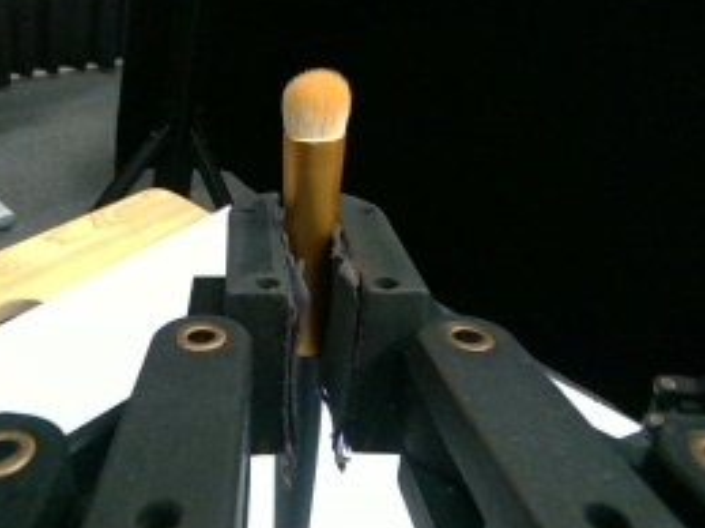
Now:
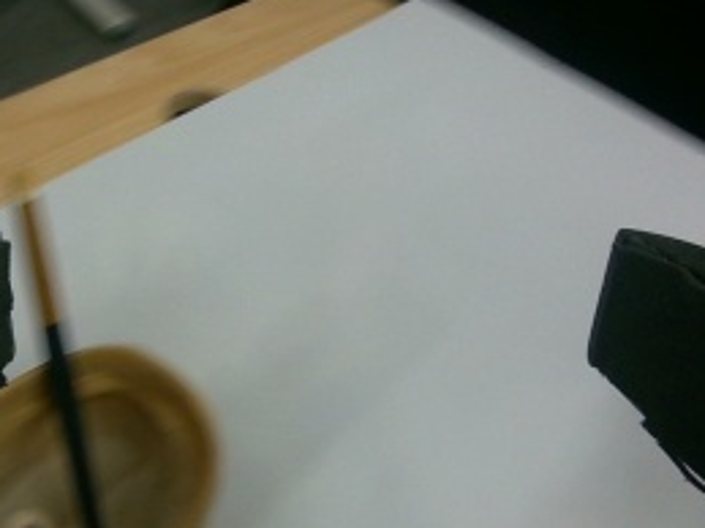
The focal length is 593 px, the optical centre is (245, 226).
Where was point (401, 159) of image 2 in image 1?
hidden
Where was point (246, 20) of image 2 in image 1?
[77, 233]
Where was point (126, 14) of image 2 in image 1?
[11, 207]
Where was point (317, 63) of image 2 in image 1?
[128, 271]
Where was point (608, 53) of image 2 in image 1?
[428, 230]
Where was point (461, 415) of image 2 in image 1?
out of view
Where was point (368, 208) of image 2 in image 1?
hidden
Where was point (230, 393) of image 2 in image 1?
out of view
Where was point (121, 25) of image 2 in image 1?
[4, 218]
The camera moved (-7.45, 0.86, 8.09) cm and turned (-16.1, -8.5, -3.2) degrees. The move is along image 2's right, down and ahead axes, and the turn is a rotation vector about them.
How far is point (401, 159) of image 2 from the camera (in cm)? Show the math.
Same point in image 1: hidden, so can't triangulate
Depth by eye ≈ 37.2 cm
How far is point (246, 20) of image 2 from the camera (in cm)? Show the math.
Same point in image 1: (77, 233)
Lens distortion: small
Without the rotation = (77, 233) rotated by (16.1, 8.5, 3.2) degrees = (169, 57)
Shift in x = 169 - 246 = -77 px
Pixels from centre = 169 - 245 = -76 px
Depth = (focal length × move right - pixels from centre × move ahead) / shift = (593 × (-7.45) - (-76) × 8.09) / (-77) = (-4417.85 - (-614.84)) / (-77) = -3803.01 / (-77) = 49.4 cm
